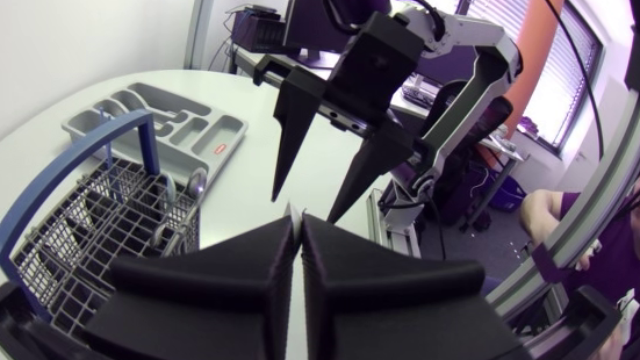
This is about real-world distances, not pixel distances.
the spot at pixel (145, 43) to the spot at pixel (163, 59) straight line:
7in.
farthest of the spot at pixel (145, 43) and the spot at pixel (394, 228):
The spot at pixel (145, 43).
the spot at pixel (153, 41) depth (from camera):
32in.
